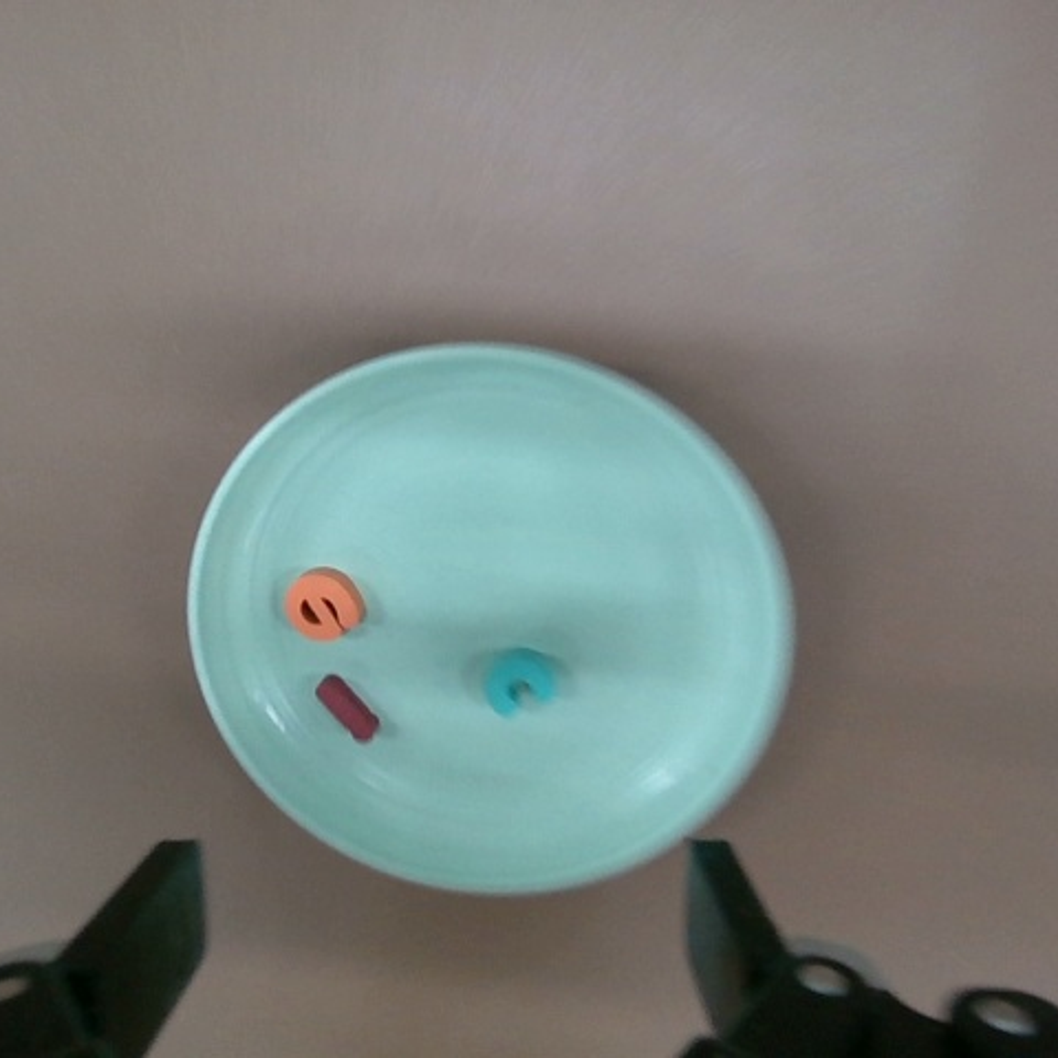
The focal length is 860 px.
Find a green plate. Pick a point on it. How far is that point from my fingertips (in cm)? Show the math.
Where the fingertips would meet: at (446, 861), depth ≈ 16.4 cm
Green plate: at (510, 497), depth ≈ 28.6 cm
Forward = object depth - fingertip depth = 28.6 - 16.4 = 12.2 cm
Right of the fingertips ≈ 1.4 cm
Down from the fingertips ≈ -7.6 cm
Straight-line distance = sqrt(forward^2 + right^2 + down^2) = sqrt(12.2^2 + 1.4^2 + (-7.6)^2) = 14.4 cm
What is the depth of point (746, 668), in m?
0.289
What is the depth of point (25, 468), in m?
0.301
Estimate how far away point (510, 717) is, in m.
0.313
